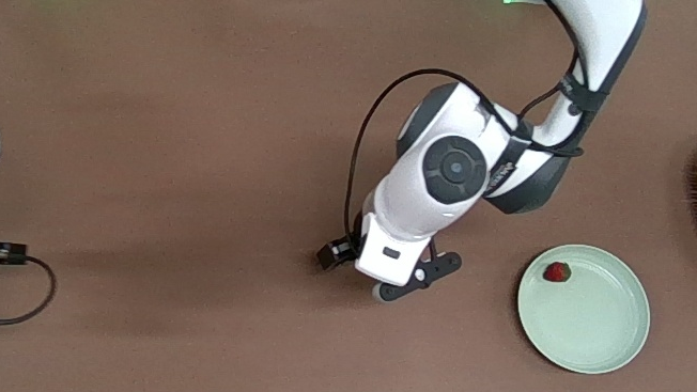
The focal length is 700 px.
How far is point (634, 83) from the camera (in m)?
1.189
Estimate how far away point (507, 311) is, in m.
1.065
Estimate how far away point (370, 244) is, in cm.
81.7
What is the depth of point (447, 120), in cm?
73.5
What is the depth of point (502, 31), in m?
1.223
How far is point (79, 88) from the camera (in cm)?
119.1
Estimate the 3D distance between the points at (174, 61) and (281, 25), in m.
0.197
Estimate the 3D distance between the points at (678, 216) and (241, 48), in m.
0.770
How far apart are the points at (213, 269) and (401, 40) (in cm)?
52.6
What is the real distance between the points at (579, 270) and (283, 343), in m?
0.473
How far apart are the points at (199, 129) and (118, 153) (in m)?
0.140
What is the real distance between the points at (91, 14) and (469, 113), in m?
0.771
